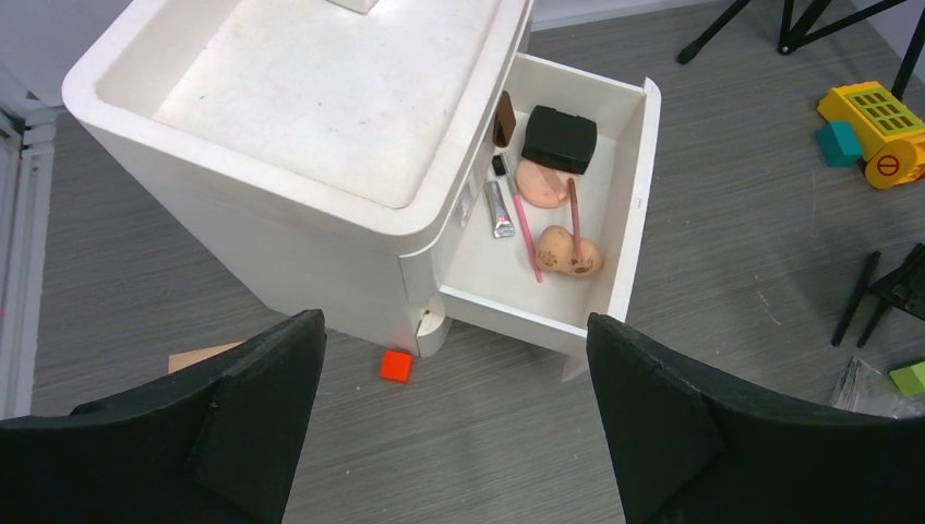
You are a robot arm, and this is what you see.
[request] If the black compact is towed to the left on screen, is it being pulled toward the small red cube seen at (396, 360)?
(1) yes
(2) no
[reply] 1
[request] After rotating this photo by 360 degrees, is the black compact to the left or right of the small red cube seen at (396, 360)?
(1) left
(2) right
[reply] 2
